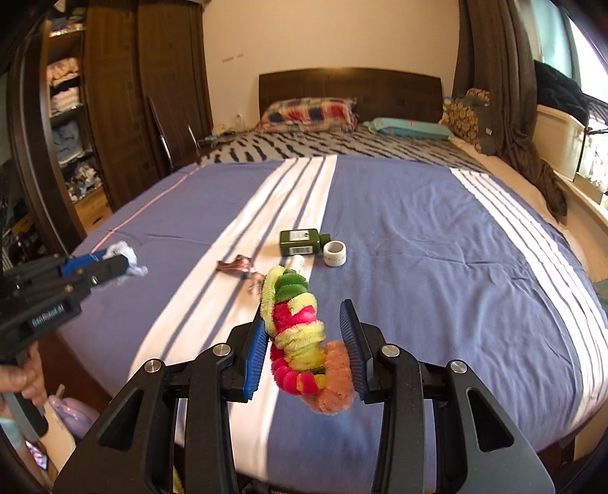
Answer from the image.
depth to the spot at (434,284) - 291 mm
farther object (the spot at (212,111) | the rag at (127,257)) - the spot at (212,111)
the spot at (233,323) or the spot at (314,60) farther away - the spot at (314,60)
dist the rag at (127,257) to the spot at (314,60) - 1958 mm
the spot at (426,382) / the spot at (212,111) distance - 2390 mm
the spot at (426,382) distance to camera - 61 mm
